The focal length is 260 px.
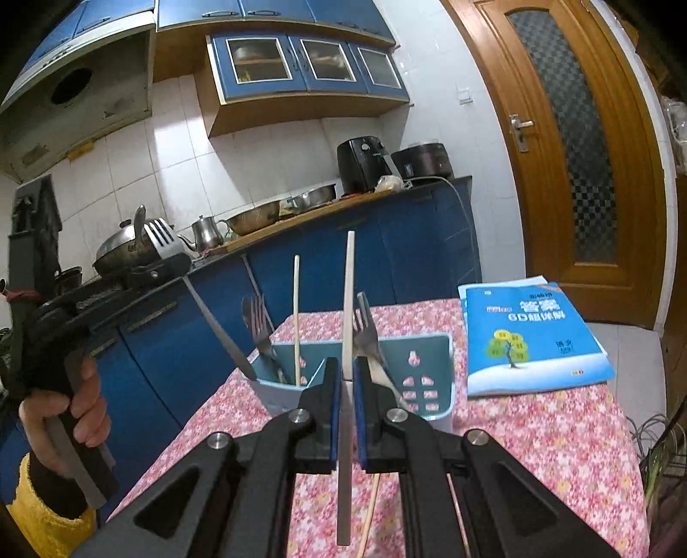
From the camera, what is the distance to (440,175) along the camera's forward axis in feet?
3.89

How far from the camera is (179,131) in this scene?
0.82m

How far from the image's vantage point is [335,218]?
0.78 metres

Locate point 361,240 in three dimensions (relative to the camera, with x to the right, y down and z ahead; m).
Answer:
(0.057, -0.194, 0.856)

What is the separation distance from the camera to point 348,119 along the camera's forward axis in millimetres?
1325

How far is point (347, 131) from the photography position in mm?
1337

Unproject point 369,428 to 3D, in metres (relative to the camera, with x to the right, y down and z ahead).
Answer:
(0.007, 0.040, 0.073)

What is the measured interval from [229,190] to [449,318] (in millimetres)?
1051

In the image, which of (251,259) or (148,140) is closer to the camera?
(251,259)

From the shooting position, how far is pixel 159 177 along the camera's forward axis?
82.1 centimetres

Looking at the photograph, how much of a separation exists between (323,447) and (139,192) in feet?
3.96

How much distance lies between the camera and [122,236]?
0.53 meters

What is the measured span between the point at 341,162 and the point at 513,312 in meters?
1.07

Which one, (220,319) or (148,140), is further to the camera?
(148,140)

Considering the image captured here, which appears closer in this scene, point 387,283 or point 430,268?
point 387,283

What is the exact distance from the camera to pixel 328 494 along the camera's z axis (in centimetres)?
19.7

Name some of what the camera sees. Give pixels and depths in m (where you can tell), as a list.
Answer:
- flat pale chopstick (348,300)
- blue book (532,339): 0.287 m
- pale blue utensil holder (429,377): 0.230 m
- thin chopstick (296,317)

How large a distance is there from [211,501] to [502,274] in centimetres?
162.9
